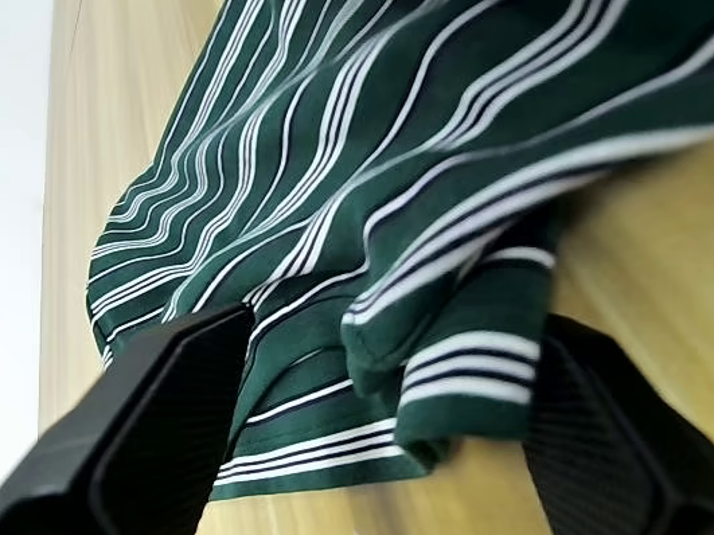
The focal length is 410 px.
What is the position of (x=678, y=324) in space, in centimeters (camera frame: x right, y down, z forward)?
(6.5, 1.1, 8.1)

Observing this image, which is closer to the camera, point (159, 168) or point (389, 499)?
point (389, 499)

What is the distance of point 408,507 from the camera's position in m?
0.11

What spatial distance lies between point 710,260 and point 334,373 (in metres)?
0.09

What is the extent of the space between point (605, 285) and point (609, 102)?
3.8 centimetres

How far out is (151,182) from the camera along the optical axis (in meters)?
0.26

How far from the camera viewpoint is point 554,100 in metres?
0.09

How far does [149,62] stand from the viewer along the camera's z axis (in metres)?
0.32

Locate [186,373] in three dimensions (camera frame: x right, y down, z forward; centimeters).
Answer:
(-2.9, 1.8, 6.8)

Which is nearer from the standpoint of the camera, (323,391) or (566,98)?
(566,98)

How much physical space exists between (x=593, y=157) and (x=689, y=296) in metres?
0.03

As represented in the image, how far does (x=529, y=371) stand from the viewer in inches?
2.80

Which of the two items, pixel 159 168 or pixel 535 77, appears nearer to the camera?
pixel 535 77

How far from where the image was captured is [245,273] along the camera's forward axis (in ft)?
0.49

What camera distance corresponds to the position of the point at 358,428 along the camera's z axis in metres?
0.12

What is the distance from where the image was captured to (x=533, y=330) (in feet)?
0.24

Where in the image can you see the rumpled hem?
(433,370)

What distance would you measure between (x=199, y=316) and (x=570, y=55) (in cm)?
9.6
